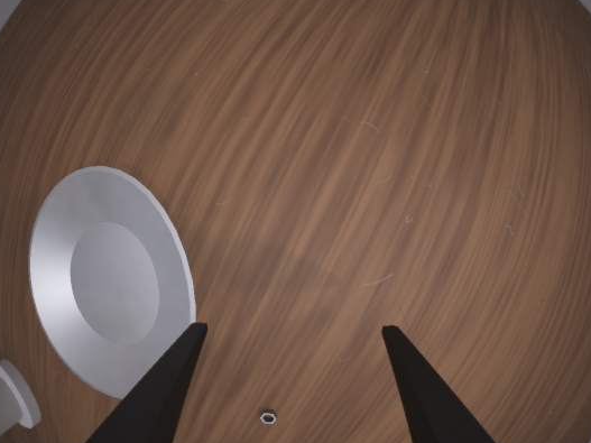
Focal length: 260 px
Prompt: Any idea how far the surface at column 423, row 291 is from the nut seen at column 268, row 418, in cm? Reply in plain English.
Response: The distance of the surface at column 423, row 291 from the nut seen at column 268, row 418 is about 12.9 centimeters.

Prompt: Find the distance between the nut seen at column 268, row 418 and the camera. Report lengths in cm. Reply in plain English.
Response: Looking through the camera, the nut seen at column 268, row 418 is about 13.9 centimeters away.

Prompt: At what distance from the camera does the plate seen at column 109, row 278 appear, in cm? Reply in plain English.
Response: The plate seen at column 109, row 278 lies at roughly 14.0 centimeters from the camera.

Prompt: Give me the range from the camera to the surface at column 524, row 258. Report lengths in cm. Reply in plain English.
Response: The distance from the camera to the surface at column 524, row 258 is 14.1 centimeters.

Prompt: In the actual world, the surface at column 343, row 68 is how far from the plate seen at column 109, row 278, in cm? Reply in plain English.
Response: The distance separating the surface at column 343, row 68 and the plate seen at column 109, row 278 is roughly 20.2 centimeters.

